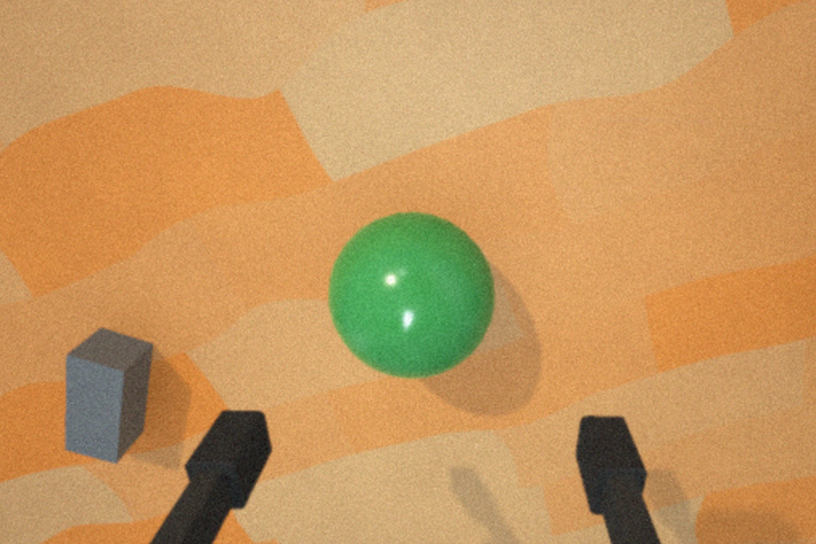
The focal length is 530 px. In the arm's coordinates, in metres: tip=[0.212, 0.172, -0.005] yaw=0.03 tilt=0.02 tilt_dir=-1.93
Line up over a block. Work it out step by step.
Block: at (107, 395)
Going straight down, the gripper lands at: (432, 359)
Gap right in the image ≈ -0.135 m
Gap up in the image ≈ -0.039 m
Image right, in the arm's axes = (cos(yaw), sin(yaw)) = (cos(0.03), sin(0.03)) = (1.000, 0.030)
Image up, in the arm's axes = (-sin(yaw), cos(yaw)) = (-0.030, 1.000)
Move = gap right × image right + gap up × image up = -0.135 × (1.000, 0.030) + (-0.039) × (-0.030, 1.000) = (-0.134, -0.043) m
Goal = tip + move = (0.212, 0.172) + (-0.134, -0.043) = (0.078, 0.129) m
Distance to move = √((-0.134)² + (-0.043)²) = 0.141 m
Lined up before moving (within 0.02 m)? 0.141 ≥ 0.02, so no
